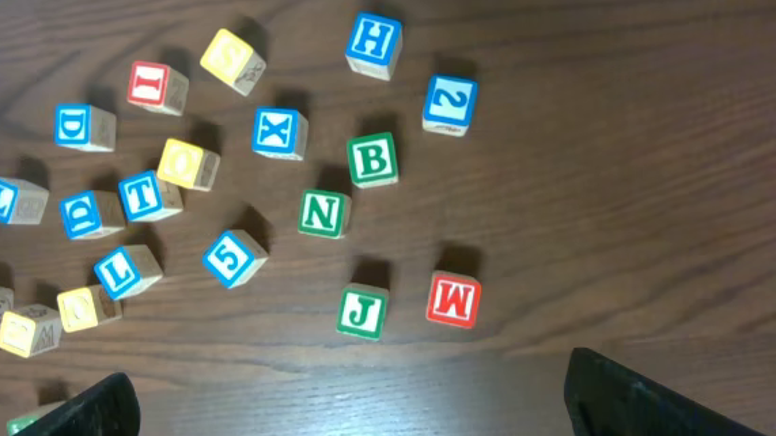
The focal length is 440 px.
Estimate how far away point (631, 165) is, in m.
0.290
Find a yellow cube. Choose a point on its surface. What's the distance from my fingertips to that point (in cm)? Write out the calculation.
Where the fingertips would meet: at (335, 399), depth ≈ 9.5 cm
Yellow cube: at (89, 307), depth ≈ 33.0 cm
Ahead = object depth − fingertip depth = 33.0 − 9.5 = 23.5 cm
Right of the fingertips ≈ -18.6 cm
Down from the fingertips ≈ 1.8 cm
Total distance = √(ahead² + right² + down²) = √(23.5² + (-18.6)² + 1.8²) = 30.0 cm
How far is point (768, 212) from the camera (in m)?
0.276
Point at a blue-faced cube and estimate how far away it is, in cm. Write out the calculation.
Location: (451, 97)
Opposite edges: (425, 100), (473, 110)
Apparent span = √((473 − 425)² + (110 − 100)²) = 49 px
Actual span ≈ 3.1 cm
Depth = focal length × actual span / apparent span = 440 × 3.1 / 49 = 27.8 cm
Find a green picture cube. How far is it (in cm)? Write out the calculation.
Location: (370, 150)
Opposite edges: (368, 136), (376, 185)
Apparent span = √((376 − 368)² + (185 − 136)²) = 50 px
Actual span ≈ 3.2 cm
Depth = focal length × actual span / apparent span = 440 × 3.2 / 50 = 28.2 cm
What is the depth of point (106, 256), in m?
0.325
